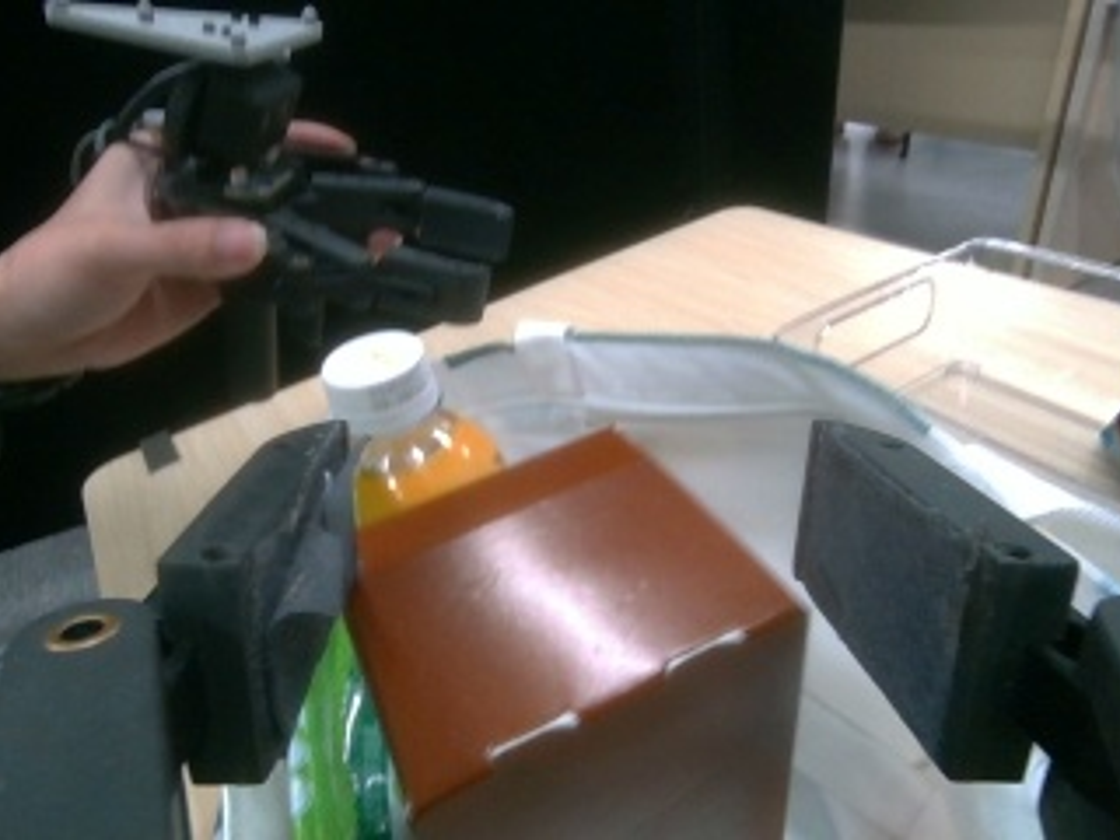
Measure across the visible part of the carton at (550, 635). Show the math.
Actual span ≈ 5.5 cm
Opposite edges: (355, 635), (803, 635)
Span in the image = 803 − 355 = 448 px
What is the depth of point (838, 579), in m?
0.093
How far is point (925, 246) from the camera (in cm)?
186.6
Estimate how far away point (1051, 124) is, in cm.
139.1
